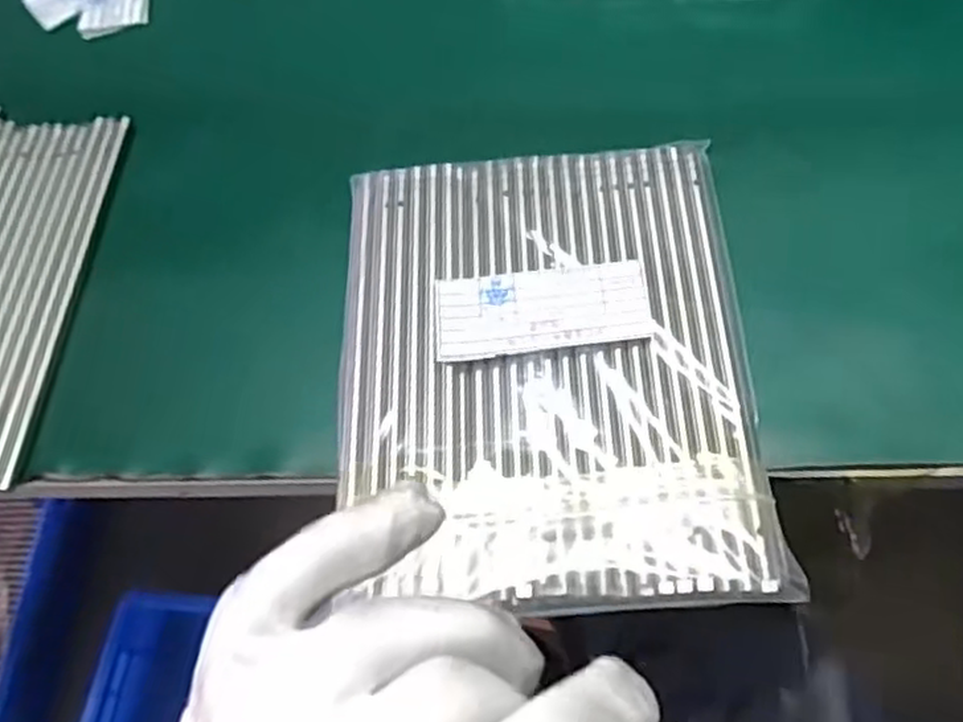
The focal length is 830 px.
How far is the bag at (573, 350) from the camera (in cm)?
38.3
